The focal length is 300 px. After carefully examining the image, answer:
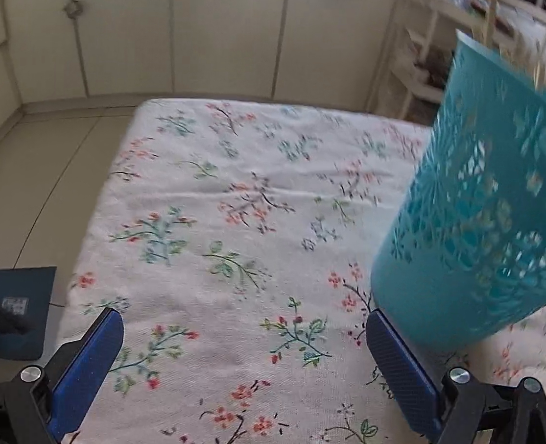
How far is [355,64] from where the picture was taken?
94.9 centimetres

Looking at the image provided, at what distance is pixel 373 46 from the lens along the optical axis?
34.94 inches

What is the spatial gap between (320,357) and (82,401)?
4.93 inches

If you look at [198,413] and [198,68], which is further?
[198,68]

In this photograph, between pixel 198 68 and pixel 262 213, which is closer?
pixel 262 213

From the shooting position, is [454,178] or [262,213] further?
[262,213]

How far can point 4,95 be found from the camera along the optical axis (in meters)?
0.774

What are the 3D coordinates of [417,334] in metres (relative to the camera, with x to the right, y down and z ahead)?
(0.088, 0.066, 0.156)

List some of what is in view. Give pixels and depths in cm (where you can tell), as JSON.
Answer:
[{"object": "blue dustpan", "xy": [4, 304]}, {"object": "teal perforated utensil basket", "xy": [505, 222]}, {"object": "floral tablecloth", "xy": [246, 260], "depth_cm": 18.8}]

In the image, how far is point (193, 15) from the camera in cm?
79.2

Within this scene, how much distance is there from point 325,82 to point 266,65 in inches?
8.75

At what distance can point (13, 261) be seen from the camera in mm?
559

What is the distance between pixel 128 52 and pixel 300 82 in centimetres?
63.5

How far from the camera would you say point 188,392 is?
13.1 cm

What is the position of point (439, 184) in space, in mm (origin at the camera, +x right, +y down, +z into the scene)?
(74, -17, 119)

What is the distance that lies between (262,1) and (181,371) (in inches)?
39.44

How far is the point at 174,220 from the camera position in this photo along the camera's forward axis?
0.650 ft

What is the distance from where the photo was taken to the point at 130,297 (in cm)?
15.7
